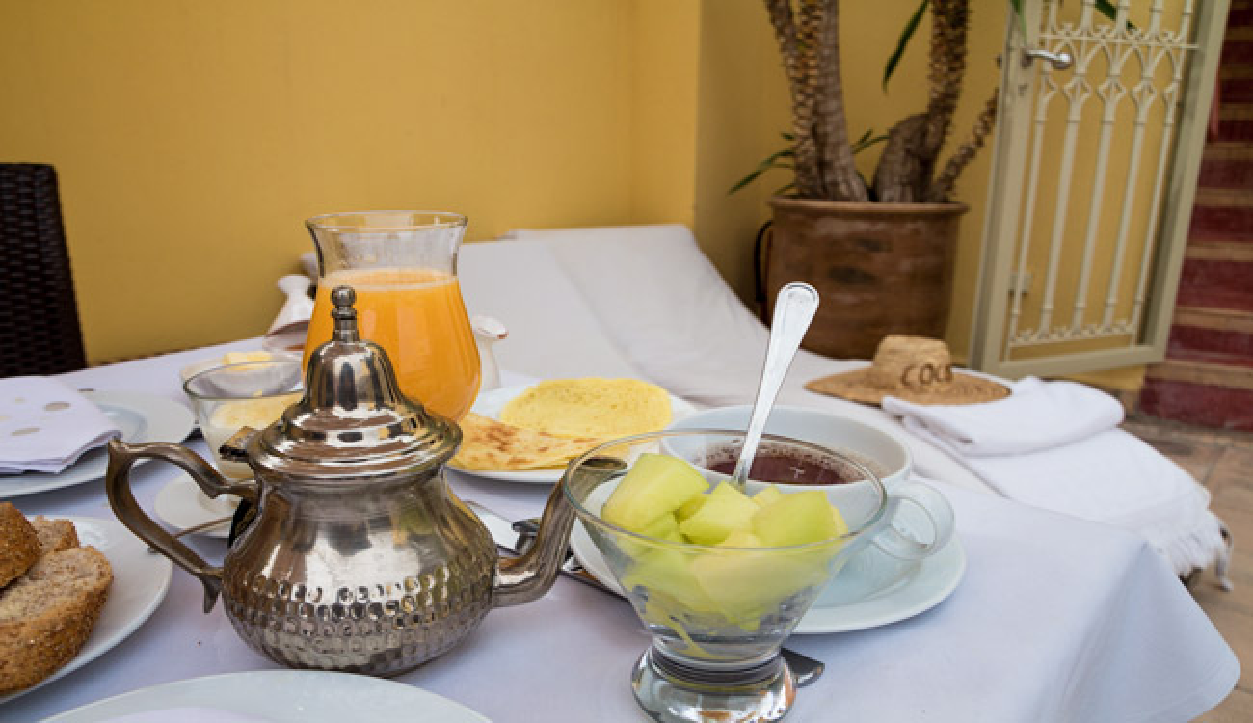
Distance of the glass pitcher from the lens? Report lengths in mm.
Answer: 604
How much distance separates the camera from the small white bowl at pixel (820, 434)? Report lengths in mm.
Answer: 602
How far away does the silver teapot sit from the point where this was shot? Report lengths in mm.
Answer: 433
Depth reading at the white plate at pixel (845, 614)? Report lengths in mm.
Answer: 488
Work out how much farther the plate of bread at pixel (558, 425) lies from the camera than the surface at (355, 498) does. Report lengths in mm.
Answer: 320
